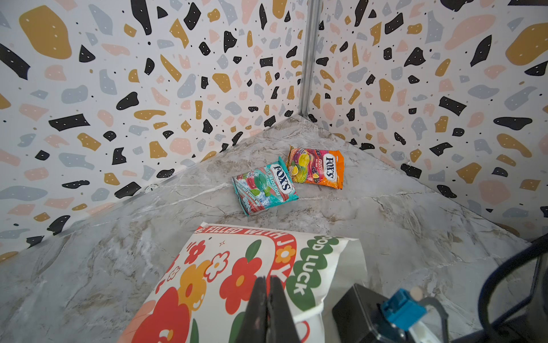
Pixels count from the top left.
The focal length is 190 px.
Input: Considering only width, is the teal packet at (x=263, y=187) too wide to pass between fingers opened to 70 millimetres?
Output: Yep
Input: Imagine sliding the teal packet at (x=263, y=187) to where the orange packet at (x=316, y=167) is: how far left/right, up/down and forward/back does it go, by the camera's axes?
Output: 145 millimetres right / 50 millimetres up / 50 millimetres forward
